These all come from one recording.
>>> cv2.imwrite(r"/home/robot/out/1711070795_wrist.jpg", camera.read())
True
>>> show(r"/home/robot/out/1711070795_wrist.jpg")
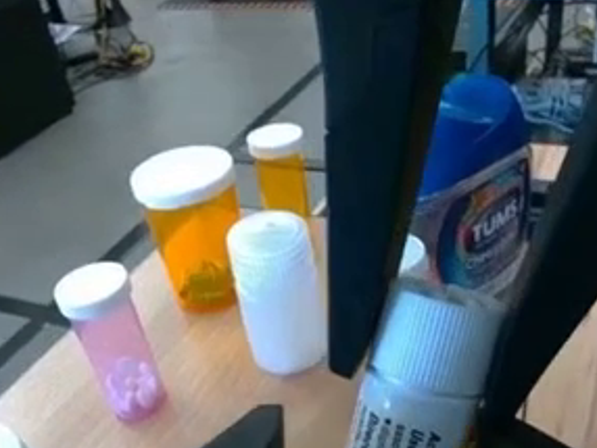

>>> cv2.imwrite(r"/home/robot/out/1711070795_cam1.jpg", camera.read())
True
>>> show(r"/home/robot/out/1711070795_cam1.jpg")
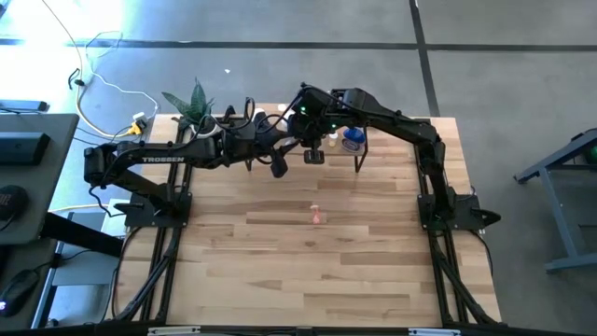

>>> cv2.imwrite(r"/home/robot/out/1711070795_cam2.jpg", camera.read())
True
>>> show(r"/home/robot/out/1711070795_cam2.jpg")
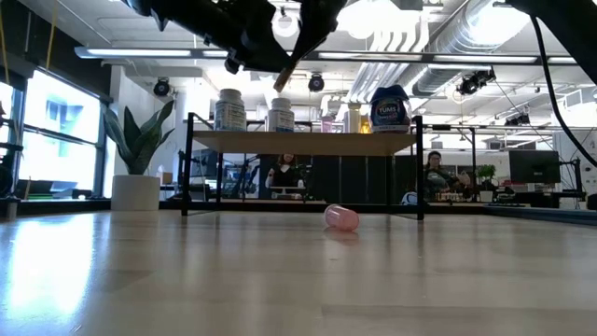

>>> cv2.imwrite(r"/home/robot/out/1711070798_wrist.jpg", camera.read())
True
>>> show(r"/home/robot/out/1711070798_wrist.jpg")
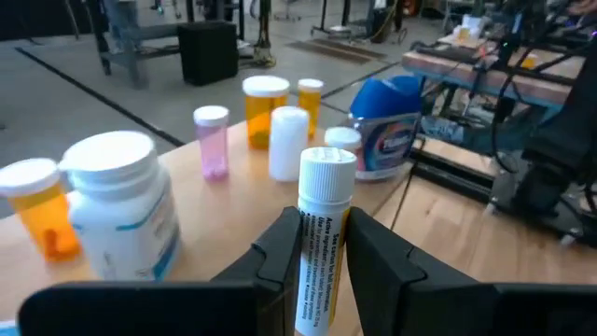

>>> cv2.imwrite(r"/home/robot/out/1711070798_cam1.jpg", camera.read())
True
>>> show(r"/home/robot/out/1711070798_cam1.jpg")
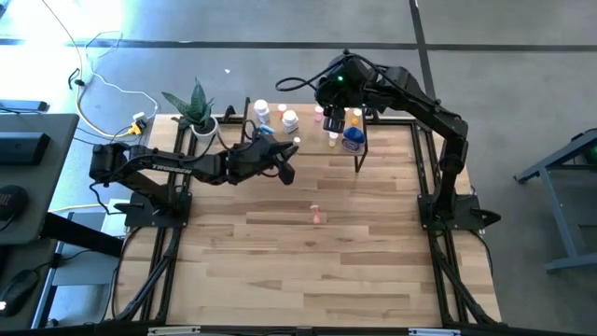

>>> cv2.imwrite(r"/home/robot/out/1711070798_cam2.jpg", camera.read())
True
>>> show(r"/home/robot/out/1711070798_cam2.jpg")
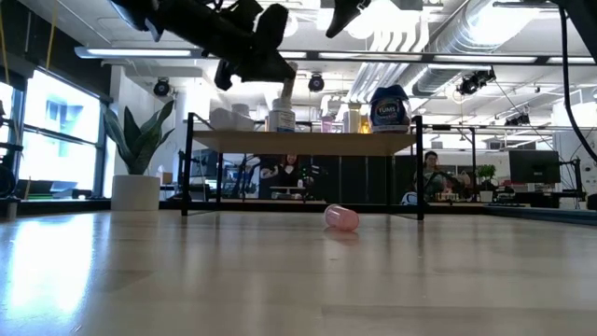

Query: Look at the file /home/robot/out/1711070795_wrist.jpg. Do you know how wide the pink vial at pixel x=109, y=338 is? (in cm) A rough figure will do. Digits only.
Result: 2
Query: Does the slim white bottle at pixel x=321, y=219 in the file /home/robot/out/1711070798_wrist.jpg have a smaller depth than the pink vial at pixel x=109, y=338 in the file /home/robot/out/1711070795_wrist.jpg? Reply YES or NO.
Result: YES.
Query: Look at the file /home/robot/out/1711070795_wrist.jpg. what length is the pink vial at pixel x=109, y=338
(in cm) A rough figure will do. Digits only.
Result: 7
